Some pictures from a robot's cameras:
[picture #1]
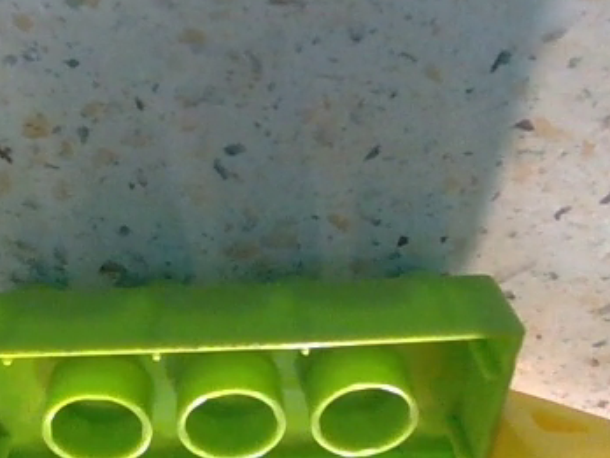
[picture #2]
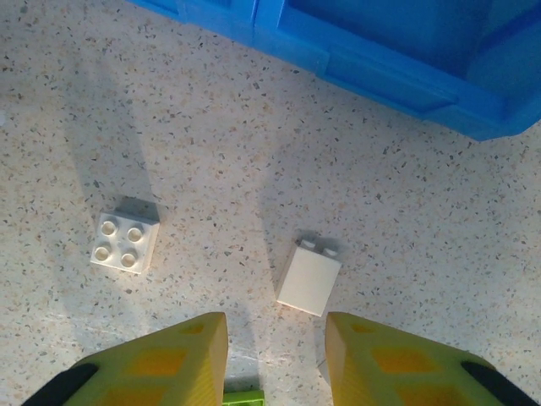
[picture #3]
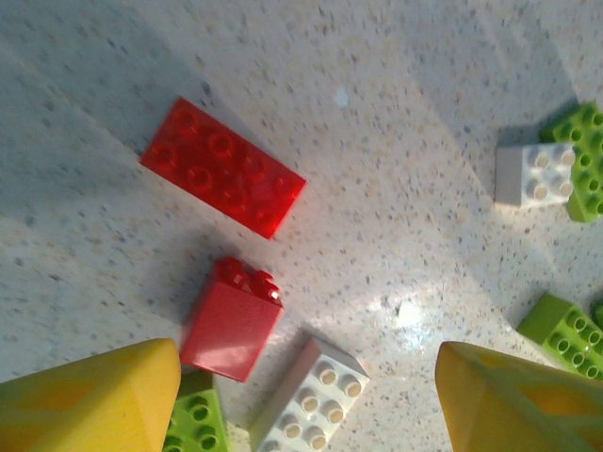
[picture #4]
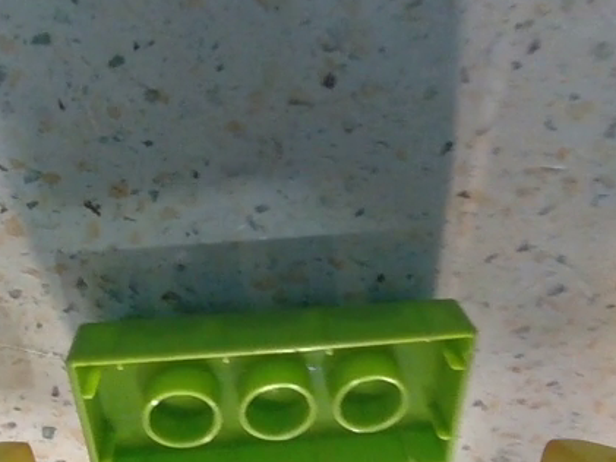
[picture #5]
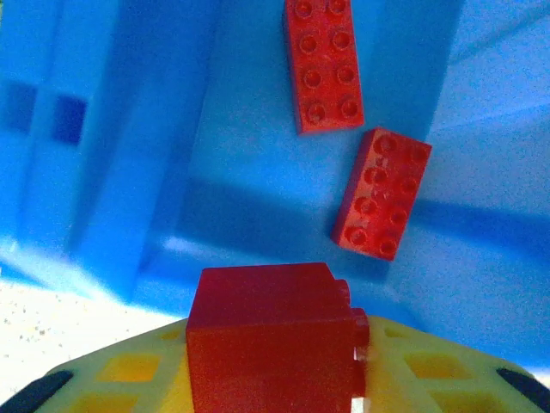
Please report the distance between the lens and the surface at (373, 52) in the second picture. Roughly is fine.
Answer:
167 mm
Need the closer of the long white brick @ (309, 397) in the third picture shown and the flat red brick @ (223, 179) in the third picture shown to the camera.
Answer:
the flat red brick
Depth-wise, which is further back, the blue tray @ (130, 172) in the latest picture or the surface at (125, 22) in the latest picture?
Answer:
the blue tray @ (130, 172) in the latest picture
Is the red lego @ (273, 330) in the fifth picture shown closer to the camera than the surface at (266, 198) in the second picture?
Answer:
yes
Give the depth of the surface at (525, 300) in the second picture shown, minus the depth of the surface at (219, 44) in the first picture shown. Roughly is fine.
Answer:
169 mm
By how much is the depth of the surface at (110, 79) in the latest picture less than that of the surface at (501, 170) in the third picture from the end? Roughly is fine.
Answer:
120 mm
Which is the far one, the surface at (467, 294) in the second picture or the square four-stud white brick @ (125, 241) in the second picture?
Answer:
the surface at (467, 294) in the second picture
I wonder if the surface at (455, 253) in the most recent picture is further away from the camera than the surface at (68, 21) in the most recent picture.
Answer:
yes
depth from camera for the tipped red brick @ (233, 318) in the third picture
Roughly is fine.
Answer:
152 mm
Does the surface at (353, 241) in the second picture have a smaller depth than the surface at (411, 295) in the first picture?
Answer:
no
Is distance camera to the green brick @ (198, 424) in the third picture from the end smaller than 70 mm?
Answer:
no
